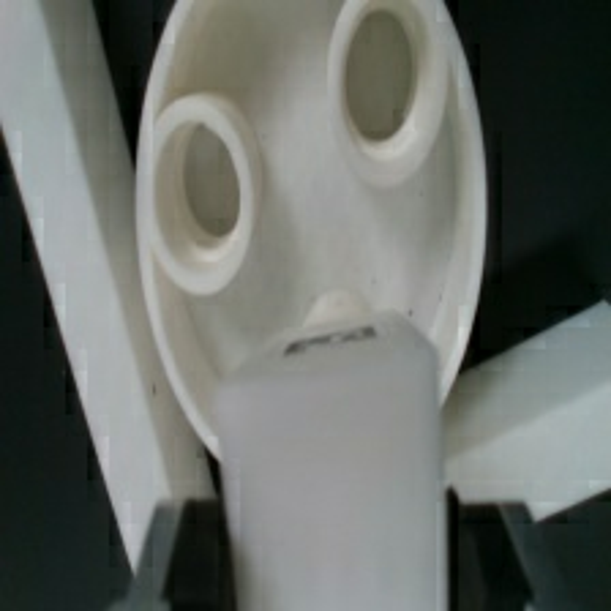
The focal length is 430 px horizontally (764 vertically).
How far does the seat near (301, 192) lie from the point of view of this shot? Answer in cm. 14.7
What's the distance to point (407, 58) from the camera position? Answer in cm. 13.9
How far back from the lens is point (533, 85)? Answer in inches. 5.6
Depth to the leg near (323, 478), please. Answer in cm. 7.2
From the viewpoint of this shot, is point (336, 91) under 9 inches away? Yes.
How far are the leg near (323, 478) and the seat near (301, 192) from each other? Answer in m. 0.084
